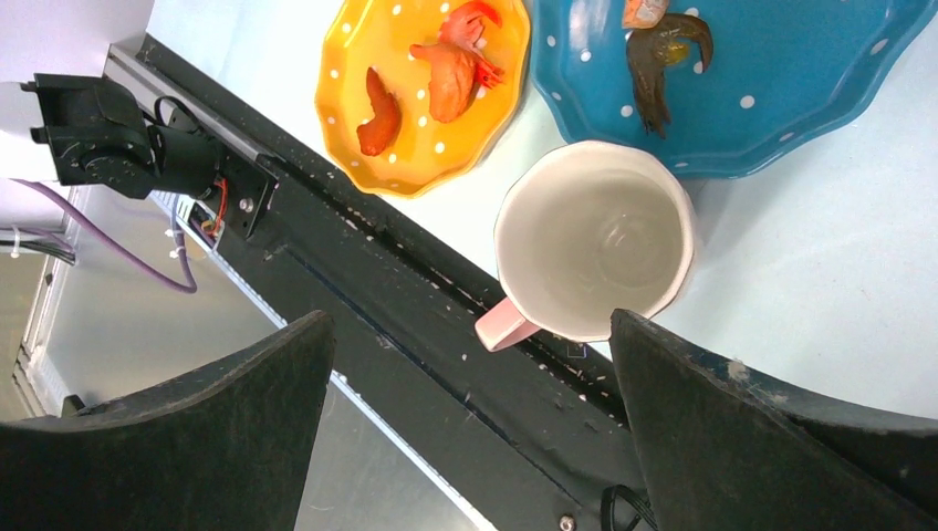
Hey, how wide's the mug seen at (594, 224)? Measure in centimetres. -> 8.1 cm, roughly.
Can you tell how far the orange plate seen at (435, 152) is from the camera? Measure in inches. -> I'd say 14.2 in.
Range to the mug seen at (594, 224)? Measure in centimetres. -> Roughly 27.4 cm.
